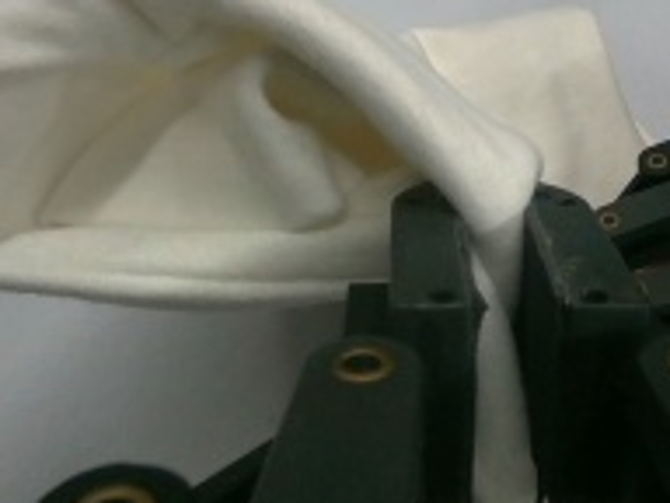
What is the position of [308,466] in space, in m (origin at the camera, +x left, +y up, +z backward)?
(0.002, -0.016, -0.060)

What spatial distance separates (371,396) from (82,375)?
5.41 inches

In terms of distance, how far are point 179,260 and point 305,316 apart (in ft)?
0.330

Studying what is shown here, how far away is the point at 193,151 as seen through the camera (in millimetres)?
120

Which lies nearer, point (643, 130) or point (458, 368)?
point (458, 368)

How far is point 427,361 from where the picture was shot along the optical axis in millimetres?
80

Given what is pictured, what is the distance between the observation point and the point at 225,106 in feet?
0.381

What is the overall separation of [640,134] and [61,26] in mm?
234

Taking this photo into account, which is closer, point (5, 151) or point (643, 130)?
point (5, 151)

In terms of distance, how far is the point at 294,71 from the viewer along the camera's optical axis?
0.110m

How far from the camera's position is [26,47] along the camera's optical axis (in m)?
0.100

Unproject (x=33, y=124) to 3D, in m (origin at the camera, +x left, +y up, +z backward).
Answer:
(0.041, 0.018, -0.108)

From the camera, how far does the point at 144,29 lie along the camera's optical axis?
4.04 inches

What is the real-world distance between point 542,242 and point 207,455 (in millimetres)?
124

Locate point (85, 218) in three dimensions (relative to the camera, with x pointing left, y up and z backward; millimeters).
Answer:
(39, 5, -124)

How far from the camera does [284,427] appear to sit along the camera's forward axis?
2.56 inches

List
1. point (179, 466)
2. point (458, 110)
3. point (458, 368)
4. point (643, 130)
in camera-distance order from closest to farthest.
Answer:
point (458, 368) → point (458, 110) → point (179, 466) → point (643, 130)

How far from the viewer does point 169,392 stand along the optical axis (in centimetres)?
19.3

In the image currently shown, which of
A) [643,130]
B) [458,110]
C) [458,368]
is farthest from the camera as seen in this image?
[643,130]

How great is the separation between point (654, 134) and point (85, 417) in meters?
0.231

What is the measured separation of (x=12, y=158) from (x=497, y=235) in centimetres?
6.8

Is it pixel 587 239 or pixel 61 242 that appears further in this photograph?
pixel 61 242

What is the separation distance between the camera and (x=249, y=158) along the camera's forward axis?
0.385ft
